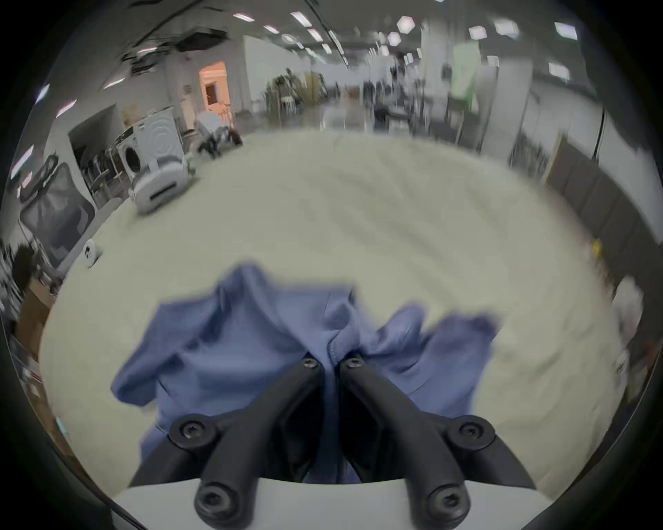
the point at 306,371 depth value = 3.2 inches
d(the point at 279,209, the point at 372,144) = 16.3 inches
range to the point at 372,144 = 20.2 inches
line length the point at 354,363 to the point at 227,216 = 11.7 inches
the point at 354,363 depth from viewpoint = 3.4 inches
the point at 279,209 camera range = 11.4 inches
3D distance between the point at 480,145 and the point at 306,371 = 152.0 inches
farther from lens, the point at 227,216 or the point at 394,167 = the point at 394,167
